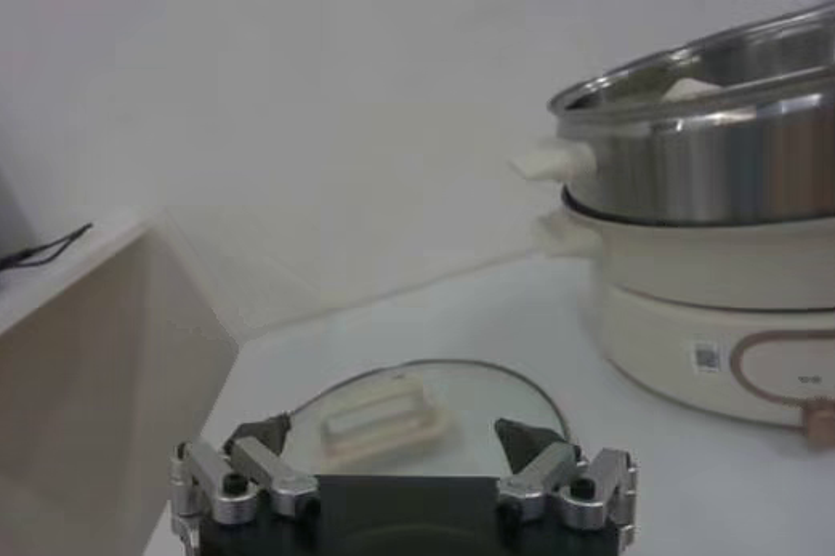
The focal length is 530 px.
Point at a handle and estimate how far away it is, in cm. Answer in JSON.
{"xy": [561, 161], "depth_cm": 35.5}
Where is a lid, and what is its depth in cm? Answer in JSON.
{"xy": [401, 422], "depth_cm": 39.9}
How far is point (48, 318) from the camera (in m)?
0.761
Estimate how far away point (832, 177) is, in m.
0.246
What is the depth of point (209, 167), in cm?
67.7
